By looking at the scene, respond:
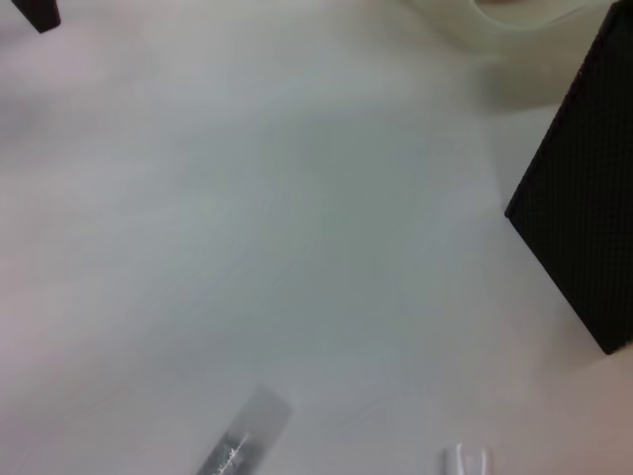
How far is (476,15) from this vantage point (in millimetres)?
259

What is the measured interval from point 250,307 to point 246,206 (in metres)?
0.048

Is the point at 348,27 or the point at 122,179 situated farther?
the point at 348,27

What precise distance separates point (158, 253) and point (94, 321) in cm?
3.6

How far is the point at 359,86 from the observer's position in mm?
298

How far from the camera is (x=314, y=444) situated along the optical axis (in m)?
0.211

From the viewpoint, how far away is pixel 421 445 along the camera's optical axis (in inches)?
8.30

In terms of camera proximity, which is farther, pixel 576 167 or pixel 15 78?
pixel 15 78

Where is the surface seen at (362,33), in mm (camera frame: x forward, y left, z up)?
(317, -21, 109)

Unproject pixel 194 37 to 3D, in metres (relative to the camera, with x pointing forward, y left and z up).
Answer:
(0.313, 0.067, 0.105)

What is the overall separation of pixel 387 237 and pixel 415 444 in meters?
0.085

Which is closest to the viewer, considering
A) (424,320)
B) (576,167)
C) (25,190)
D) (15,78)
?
(576,167)

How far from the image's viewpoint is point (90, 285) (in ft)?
0.789

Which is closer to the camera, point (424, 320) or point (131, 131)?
point (424, 320)

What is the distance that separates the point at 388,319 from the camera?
23.5cm

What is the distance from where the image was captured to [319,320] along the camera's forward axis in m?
0.234

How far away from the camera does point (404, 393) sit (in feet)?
0.723

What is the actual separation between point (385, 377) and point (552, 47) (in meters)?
0.199

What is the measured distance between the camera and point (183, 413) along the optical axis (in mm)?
216

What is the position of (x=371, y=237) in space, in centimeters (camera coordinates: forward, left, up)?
(25.4, -2.1, 0.1)

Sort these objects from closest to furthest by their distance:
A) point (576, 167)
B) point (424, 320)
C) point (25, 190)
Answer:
point (576, 167) → point (424, 320) → point (25, 190)

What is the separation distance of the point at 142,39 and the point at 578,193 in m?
0.226

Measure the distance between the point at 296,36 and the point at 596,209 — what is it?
0.182 m
